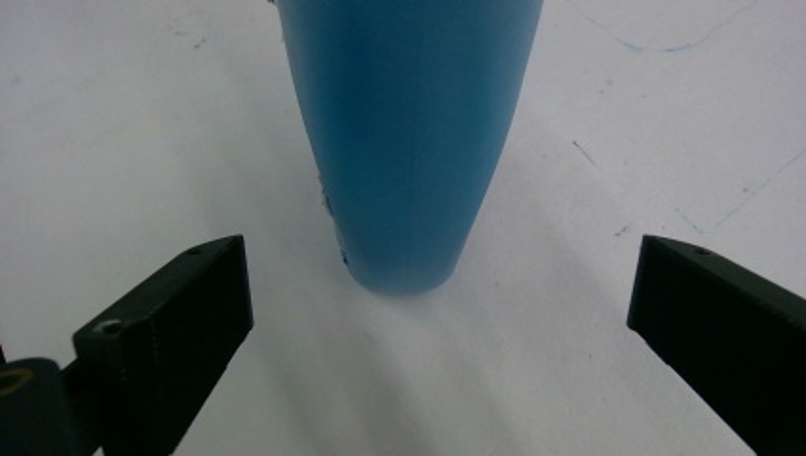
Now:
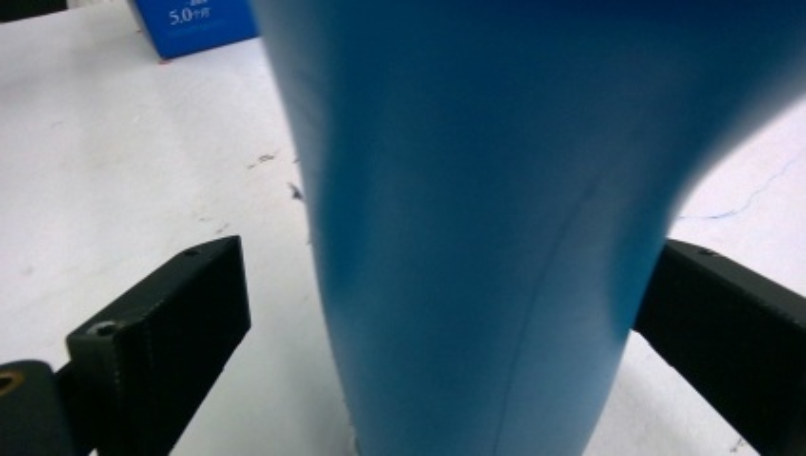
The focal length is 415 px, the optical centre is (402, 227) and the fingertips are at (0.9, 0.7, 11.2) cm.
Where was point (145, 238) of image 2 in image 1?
[124, 50]
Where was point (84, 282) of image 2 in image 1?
[76, 92]
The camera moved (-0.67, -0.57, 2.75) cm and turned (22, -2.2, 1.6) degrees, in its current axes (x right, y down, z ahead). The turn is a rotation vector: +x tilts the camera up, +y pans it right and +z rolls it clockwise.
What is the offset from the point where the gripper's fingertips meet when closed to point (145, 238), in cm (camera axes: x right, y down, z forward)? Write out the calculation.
Same point in image 1: (124, 50)
Lens distortion: small
Corrected for the turn = (124, 50) rotated by (-22, 2.2, -1.6) degrees = (164, 228)
Parallax in x = 164 − 145 = 19 px
Pixels from centre = 164 − 402 = -238 px
Depth = (focal length × move right − pixels from centre × move ahead) / parallax = (415 × (-0.67) − (-238) × 2.75) / 19 = (-278.05 − (-654.5)) / 19 = 376.45 / 19 = 19.8 cm
Right of the camera = (x − centre x) × depth / focal length = (145 − 402) × 19.8 / 415 = -12.3 cm
Down from the camera = (y − centre y) × depth / focal length = (238 − 227) × 19.8 / 415 = 0.5 cm
Offset = (right, down, depth) − fingertips = (-12.3, 0.5, 19.8) − (0.9, 0.7, 11.2) = (-13.2, -0.2, 8.6) cm
Between the fingers? no
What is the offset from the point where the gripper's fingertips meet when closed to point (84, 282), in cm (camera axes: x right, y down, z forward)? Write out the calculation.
Same point in image 1: (76, 92)
Lens distortion: small
Corrected for the turn = (76, 92) rotated by (-22, 2.2, -1.6) degrees = (113, 265)
Parallax in x = 113 − 84 = 29 px
Pixels from centre = 113 − 402 = -289 px
Depth = (focal length × move right − pixels from centre × move ahead) / parallax = (415 × (-0.67) − (-289) × 2.75) / 29 = (-278.05 − (-794.75)) / 29 = 516.7 / 29 = 17.8 cm
Right of the camera ≈ -13.8 cm
Down from the camera ≈ 2.4 cm
Offset = (right, down, depth) − fingertips = (-13.8, 2.4, 17.8) − (0.9, 0.7, 11.2) = (-14.7, 1.7, 6.6) cm
Between the fingers? no
